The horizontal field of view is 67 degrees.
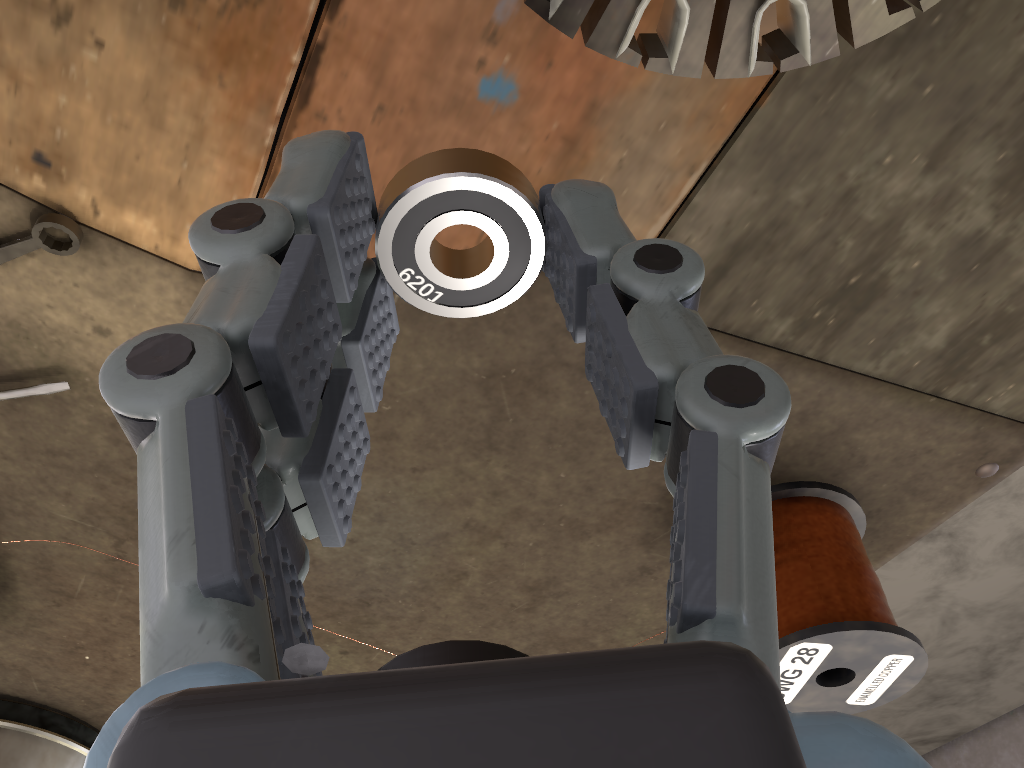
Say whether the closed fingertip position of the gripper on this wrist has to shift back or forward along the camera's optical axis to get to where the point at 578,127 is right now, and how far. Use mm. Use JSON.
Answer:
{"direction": "forward", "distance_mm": 99}

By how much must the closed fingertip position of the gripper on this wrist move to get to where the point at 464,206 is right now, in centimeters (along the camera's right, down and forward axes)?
(0.1, -0.8, -0.6)

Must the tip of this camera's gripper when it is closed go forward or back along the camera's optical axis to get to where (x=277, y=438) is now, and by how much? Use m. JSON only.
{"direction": "back", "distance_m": 0.025}

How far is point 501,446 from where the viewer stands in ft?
1.095

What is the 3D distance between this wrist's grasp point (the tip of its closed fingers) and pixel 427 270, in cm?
0.8

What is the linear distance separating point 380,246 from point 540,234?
29 millimetres

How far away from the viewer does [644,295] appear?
11.9 centimetres

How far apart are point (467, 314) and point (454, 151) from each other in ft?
0.104

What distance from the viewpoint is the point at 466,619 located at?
423 millimetres

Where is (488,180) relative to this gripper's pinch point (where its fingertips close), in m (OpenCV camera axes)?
(0.005, -0.011, -0.010)

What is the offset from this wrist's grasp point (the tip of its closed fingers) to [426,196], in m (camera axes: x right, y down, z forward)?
(-0.006, -0.009, -0.009)

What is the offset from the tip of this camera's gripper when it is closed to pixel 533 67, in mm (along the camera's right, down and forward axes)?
(16, -70, 87)

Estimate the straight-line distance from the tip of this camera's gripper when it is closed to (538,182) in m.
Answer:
0.120

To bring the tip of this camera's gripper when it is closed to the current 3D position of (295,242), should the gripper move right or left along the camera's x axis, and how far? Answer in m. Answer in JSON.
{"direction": "left", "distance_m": 0.021}

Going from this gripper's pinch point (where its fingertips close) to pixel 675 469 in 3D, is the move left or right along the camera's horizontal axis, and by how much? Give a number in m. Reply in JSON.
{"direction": "right", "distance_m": 0.032}

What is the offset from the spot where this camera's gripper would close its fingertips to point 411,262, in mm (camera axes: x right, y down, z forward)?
(-10, 1, 1)

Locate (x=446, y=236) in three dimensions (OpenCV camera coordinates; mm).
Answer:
(-23, -51, 268)

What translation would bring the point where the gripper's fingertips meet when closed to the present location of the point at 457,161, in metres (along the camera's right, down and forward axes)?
(0.000, -0.015, -0.008)

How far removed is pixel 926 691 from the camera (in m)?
2.048

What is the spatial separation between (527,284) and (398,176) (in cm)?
3.1
